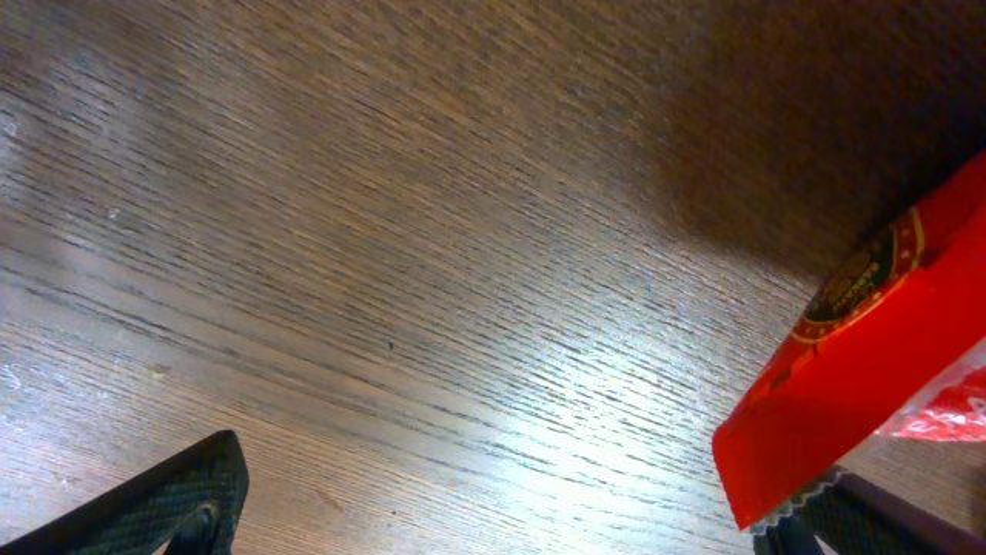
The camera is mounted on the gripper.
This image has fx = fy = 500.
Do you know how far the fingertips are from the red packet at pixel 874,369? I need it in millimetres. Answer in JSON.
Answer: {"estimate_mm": 64}
